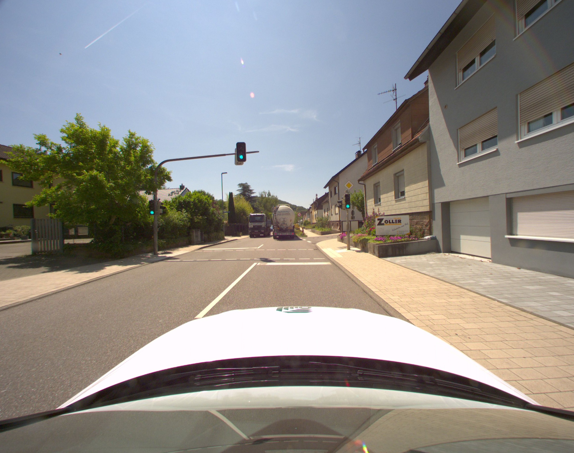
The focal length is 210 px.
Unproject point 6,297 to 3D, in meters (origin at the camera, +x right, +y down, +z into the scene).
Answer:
(-6.44, 1.63, 4.87)

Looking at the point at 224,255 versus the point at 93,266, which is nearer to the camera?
the point at 93,266

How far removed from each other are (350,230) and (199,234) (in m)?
13.2

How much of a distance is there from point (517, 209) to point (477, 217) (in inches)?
63.8

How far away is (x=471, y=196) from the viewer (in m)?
7.46

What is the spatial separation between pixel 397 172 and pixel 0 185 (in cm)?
3113

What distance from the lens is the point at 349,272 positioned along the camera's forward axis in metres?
6.77

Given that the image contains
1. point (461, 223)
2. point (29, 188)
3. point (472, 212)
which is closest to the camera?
point (472, 212)

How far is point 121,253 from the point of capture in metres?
10.9

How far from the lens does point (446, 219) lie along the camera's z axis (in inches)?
356

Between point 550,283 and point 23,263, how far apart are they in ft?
54.8

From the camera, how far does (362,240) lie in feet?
37.2

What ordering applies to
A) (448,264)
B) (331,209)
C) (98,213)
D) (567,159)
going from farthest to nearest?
(331,209) > (98,213) > (448,264) > (567,159)

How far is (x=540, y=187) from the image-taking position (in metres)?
5.37

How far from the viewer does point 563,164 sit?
4.88 meters

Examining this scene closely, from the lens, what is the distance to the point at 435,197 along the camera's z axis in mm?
9377

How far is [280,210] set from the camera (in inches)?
914

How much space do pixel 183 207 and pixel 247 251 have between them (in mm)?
9941

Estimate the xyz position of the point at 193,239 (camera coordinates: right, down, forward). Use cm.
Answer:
(-827, 123, 1825)

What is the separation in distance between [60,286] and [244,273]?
15.9 feet

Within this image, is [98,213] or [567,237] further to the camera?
[98,213]

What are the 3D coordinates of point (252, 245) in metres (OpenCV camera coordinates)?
(-3.05, 1.63, 17.14)
